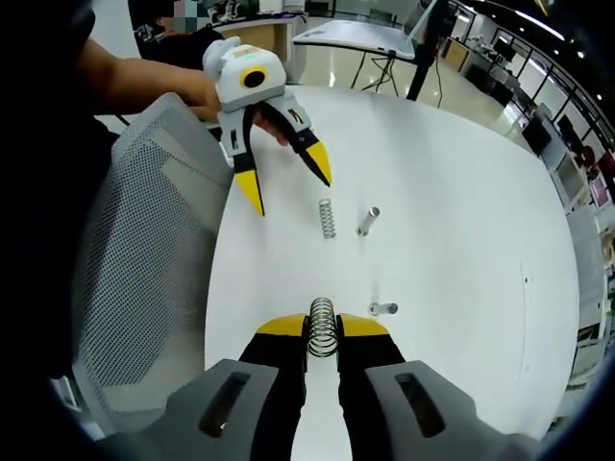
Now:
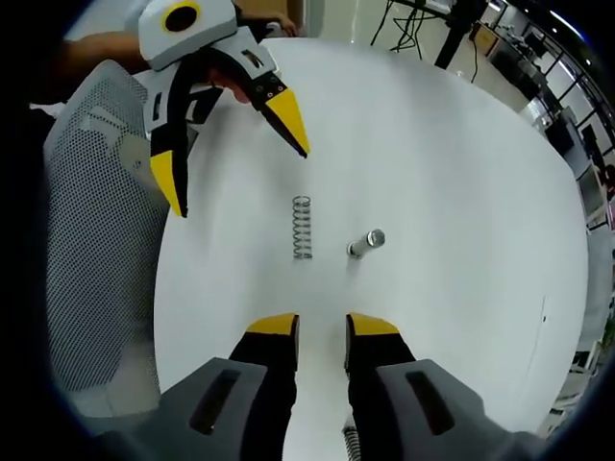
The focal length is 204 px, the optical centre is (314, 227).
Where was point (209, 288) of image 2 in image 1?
[264, 264]
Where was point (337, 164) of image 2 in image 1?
[344, 181]
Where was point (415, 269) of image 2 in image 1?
[402, 242]
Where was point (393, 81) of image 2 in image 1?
[376, 119]
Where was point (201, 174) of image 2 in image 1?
hidden
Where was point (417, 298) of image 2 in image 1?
[407, 260]
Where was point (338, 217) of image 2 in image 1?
[349, 213]
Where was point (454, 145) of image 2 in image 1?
[422, 161]
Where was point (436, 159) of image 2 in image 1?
[410, 173]
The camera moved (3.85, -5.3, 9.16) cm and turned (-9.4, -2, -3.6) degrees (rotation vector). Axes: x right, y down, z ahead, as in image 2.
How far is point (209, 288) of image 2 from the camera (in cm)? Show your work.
In image 1: (264, 264)
Lens distortion: too large to triangulate
Depth ≈ 16.0 cm
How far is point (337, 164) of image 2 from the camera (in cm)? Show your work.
In image 1: (344, 181)
Lens distortion: small
With the camera's turn undone = (344, 181) rotated by (9.4, 2, 3.6) degrees = (357, 146)
Parallax in x = 357 - 337 = 20 px
Pixels from centre = 357 - 314 = 43 px
Depth = (focal length · move right - pixels from centre · move ahead) / parallax = (204 · 3.85 - 43 · 9.16) / 20 = (785.4 - 393.88) / 20 = 391.52 / 20 = 19.6 cm
